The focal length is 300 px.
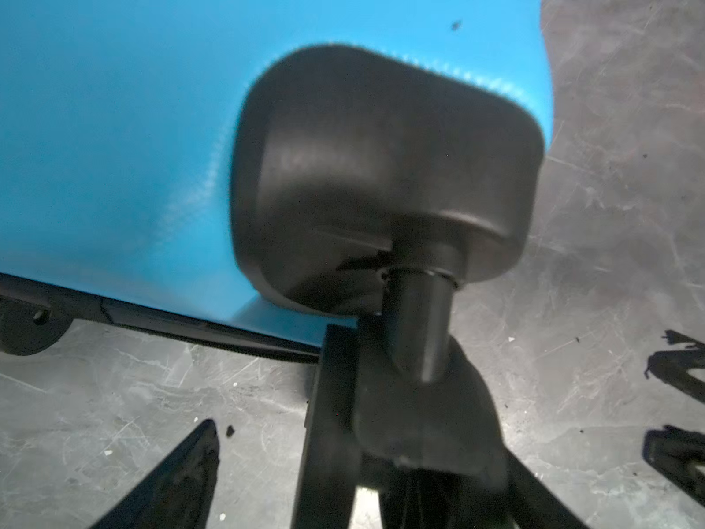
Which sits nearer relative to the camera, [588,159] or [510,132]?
[510,132]

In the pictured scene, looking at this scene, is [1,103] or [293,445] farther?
[293,445]

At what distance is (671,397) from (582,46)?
379 millimetres

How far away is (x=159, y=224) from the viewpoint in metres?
0.073

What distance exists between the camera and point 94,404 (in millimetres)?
238

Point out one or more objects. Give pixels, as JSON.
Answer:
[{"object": "black spinner wheel", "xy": [395, 411]}]

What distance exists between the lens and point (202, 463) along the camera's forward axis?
0.080m

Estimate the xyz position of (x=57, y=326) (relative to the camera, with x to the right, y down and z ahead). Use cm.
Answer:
(-23.5, 4.6, 22.9)

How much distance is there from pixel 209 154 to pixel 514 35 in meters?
0.069

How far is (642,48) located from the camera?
37.6 cm

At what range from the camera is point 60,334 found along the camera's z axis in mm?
238

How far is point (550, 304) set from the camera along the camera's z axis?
296 mm

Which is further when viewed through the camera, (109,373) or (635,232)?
(635,232)

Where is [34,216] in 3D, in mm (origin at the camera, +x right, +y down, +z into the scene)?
(-82, -12, 74)

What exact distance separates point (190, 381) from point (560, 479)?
1.102 ft

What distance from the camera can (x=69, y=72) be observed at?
0.203 ft

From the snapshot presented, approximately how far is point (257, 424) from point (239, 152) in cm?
24.6

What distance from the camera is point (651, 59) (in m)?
0.374
